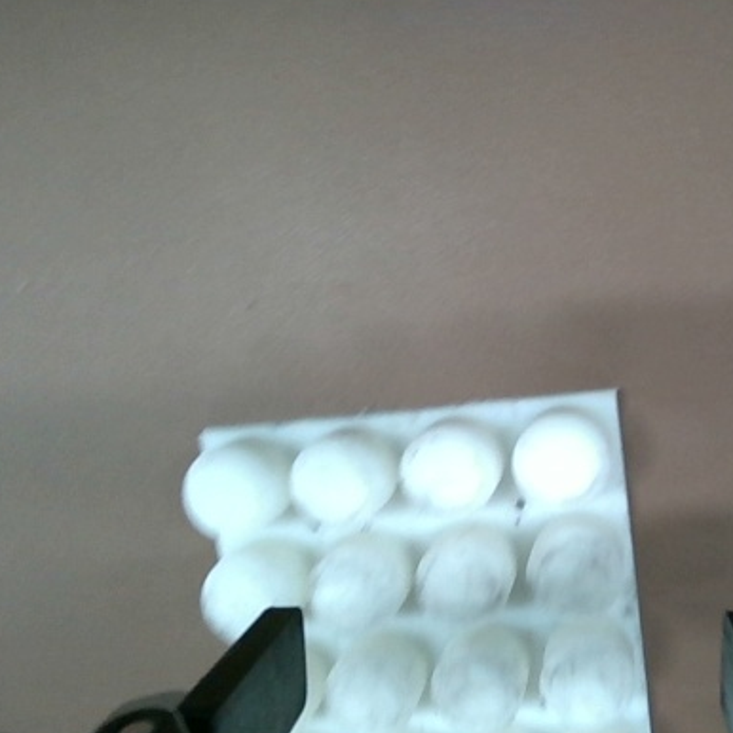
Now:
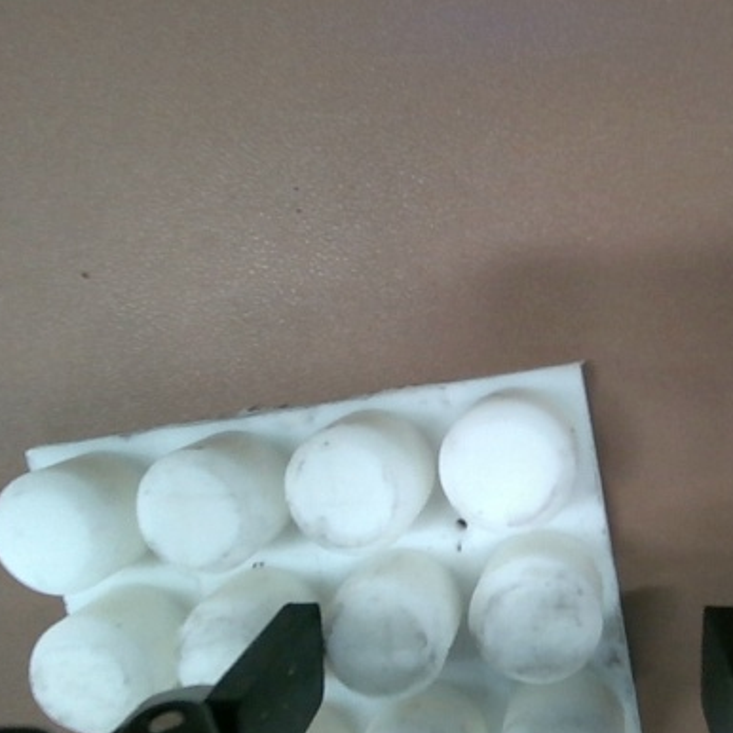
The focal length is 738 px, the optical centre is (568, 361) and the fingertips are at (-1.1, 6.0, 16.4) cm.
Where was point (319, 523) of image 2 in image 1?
[424, 495]
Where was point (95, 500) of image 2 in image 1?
[262, 471]
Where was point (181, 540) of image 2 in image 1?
[324, 503]
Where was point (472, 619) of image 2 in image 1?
[529, 571]
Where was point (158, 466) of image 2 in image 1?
[309, 449]
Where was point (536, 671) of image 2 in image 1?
[574, 609]
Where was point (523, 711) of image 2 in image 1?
[561, 639]
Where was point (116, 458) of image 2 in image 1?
[269, 441]
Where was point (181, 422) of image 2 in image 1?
[317, 417]
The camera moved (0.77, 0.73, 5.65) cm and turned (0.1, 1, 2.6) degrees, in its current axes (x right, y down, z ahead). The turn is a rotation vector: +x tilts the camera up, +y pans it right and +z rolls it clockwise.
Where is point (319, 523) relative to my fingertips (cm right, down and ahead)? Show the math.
Match in image 1: (424, 495)
Lens distortion: small
Corrected for the turn = (424, 495) rotated by (-0.1, -1, -2.6) degrees = (417, 504)
Disparity in x = 417 - 319 = 98 px
Pixels from centre = 417 - 568 = -151 px
Depth = (focal length · move right - pixels from centre · move ahead) / disparity = (738 · 0.77 - (-151) · 5.65) / 98 = (568.26 - (-853.15)) / 98 = 1421.41 / 98 = 14.5 cm
Right of the camera = (x - centre x) · depth / focal length = (319 - 568) · 14.5 / 738 = -4.9 cm
Down from the camera = (y - centre y) · depth / focal length = (523 - 361) · 14.5 / 738 = 3.2 cm
From the fingertips = (right, down, depth) - fingertips = (-4.9, 3.2, 14.5) - (-1.1, 6.0, 16.4) = (-3.8, -2.8, -1.9) cm
Between the fingers? no
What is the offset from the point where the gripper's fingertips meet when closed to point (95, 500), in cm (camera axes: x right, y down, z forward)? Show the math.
Match in image 1: (262, 471)
Lens distortion: small
Corrected for the turn = (262, 471) rotated by (-0.1, -1, -2.6) degrees = (252, 487)
Disparity in x = 252 - 95 = 157 px
Pixels from centre = 252 - 568 = -316 px
Depth = (focal length · move right - pixels from centre · move ahead) / disparity = (738 · 0.77 - (-316) · 5.65) / 157 = (568.26 - (-1785.4)) / 157 = 2353.66 / 157 = 15.0 cm
Right of the camera = (x - centre x) · depth / focal length = (95 - 568) · 15.0 / 738 = -9.6 cm
Down from the camera = (y - centre y) · depth / focal length = (500 - 361) · 15.0 / 738 = 2.8 cm
From the fingertips = (right, down, depth) - fingertips = (-9.6, 2.8, 15.0) - (-1.1, 6.0, 16.4) = (-8.5, -3.2, -1.4) cm
Between the fingers? no
